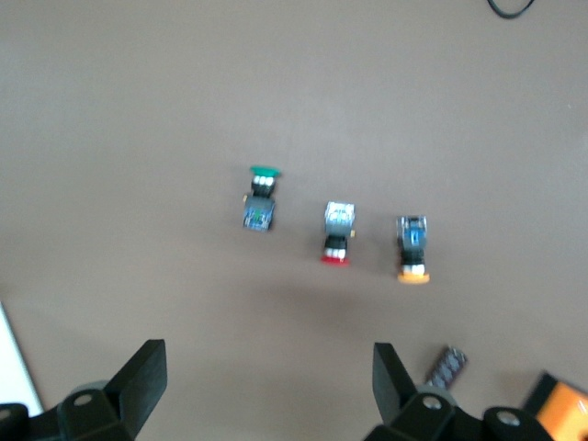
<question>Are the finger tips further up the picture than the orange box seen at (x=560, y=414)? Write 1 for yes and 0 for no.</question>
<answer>1</answer>
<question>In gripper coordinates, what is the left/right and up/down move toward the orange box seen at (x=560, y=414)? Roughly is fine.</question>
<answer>Right by 33 cm, then down by 20 cm</answer>
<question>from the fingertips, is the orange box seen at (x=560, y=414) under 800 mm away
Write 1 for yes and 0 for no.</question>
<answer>1</answer>
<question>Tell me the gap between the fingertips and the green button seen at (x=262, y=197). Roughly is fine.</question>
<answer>About 30 cm</answer>
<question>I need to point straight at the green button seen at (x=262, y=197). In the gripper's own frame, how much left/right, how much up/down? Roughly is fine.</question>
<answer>Left by 3 cm, then up by 6 cm</answer>
